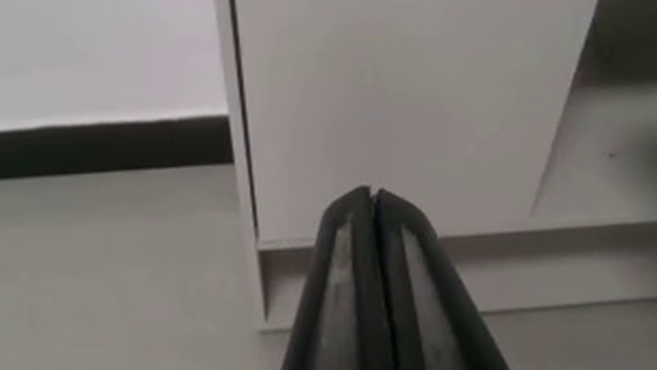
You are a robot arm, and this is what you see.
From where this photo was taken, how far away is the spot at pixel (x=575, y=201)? Approximately 57.1 centimetres.
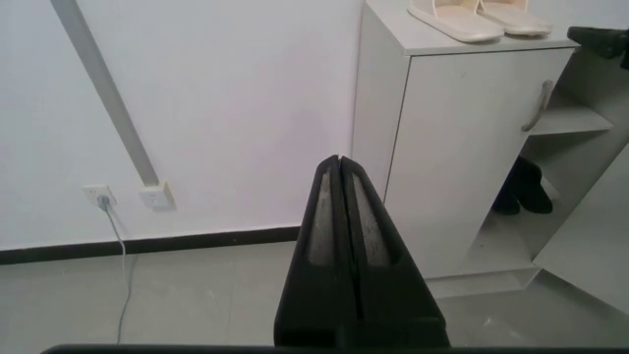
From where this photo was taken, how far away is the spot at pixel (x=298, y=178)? Approximately 81.7 centimetres.
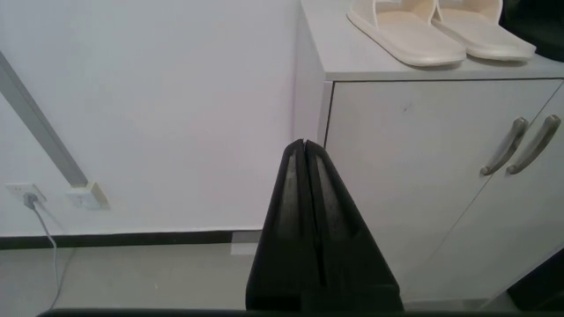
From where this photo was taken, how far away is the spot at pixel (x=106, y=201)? Approximately 70.3 centimetres.
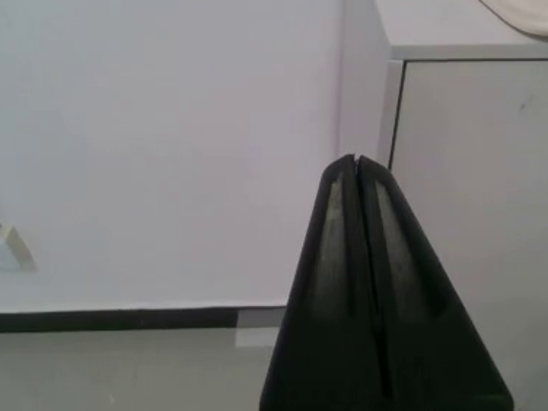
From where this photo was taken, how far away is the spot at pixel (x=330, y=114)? Approximately 55.7 centimetres.
